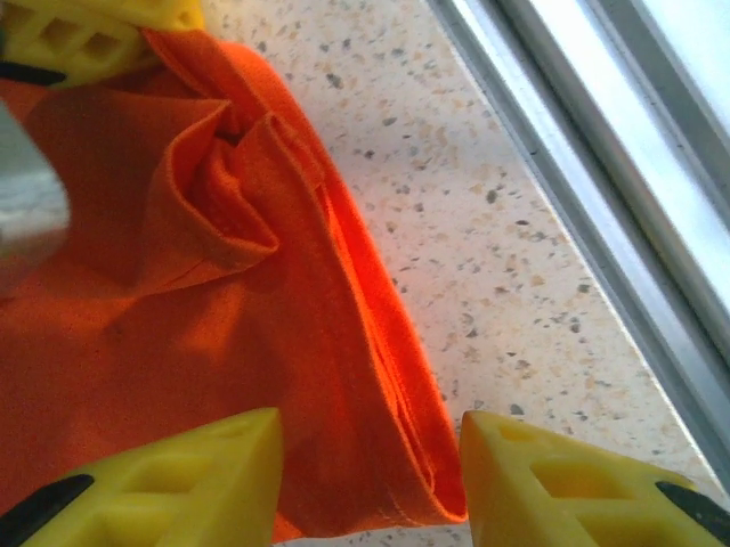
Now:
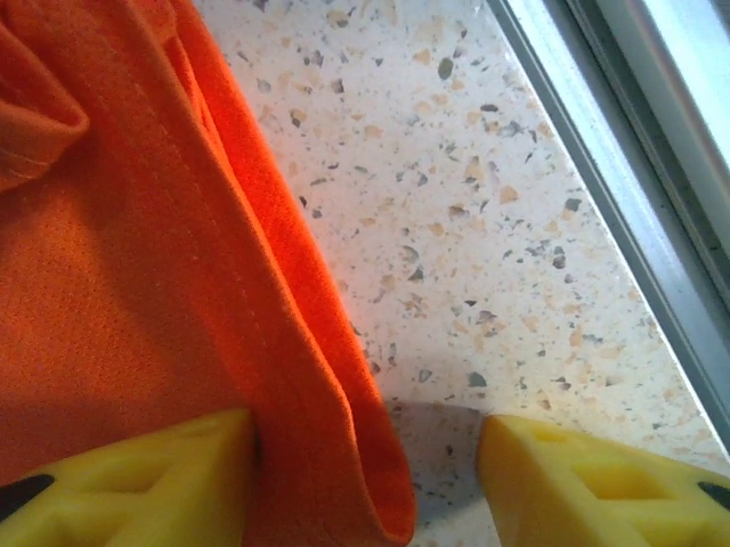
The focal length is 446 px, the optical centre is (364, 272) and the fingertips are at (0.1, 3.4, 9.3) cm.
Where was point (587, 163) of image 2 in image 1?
[605, 256]
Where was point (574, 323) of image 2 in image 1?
[587, 371]
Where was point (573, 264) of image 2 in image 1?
[585, 330]
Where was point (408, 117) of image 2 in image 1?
[466, 228]
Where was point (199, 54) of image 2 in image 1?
[330, 189]
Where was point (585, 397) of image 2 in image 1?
[599, 427]
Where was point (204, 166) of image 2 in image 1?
[335, 264]
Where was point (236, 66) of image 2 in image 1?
[353, 194]
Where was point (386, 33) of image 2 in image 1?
[451, 174]
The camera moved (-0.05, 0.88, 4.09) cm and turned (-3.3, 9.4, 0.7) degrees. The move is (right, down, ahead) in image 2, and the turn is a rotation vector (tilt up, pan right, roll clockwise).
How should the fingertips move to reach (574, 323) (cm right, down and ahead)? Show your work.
In image 1: (587, 371)
Lens distortion: small
Corrected for the turn = (587, 371) rotated by (3.3, -9.4, -0.7) degrees = (501, 337)
Parallax in x = 501 − 574 = -73 px
Pixels from centre = 501 − 364 = 137 px
Depth = (focal length × move right − pixels from centre × move ahead) / parallax = (446 × (-0.05) − 137 × 4.09) / (-73) = (-22.3 − 560.33) / (-73) = -582.63 / (-73) = 8.0 cm
Right of the camera = (x − centre x) × depth / focal length = (574 − 364) × 8.0 / 446 = 3.8 cm
Down from the camera = (y − centre y) × depth / focal length = (323 − 272) × 8.0 / 446 = 0.9 cm
From the fingertips = (right, down, depth) − fingertips = (3.8, 0.9, 8.0) − (0.1, 3.4, 9.3) = (3.7, -2.5, -1.3) cm
Is that point where the fingertips would close? no
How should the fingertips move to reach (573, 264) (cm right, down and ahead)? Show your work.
In image 1: (585, 330)
Lens distortion: small
Corrected for the turn = (585, 330) rotated by (3.3, -9.4, -0.7) degrees = (500, 299)
Parallax in x = 500 − 573 = -73 px
Pixels from centre = 500 − 364 = 136 px
Depth = (focal length × move right − pixels from centre × move ahead) / parallax = (446 × (-0.05) − 136 × 4.09) / (-73) = (-22.3 − 556.24) / (-73) = -578.54 / (-73) = 7.9 cm
Right of the camera = (x − centre x) × depth / focal length = (573 − 364) × 7.9 / 446 = 3.7 cm
Down from the camera = (y − centre y) × depth / focal length = (264 − 272) × 7.9 / 446 = -0.1 cm
From the fingertips = (right, down, depth) − fingertips = (3.7, -0.1, 7.9) − (0.1, 3.4, 9.3) = (3.6, -3.5, -1.4) cm
Is that point where the fingertips would close? no
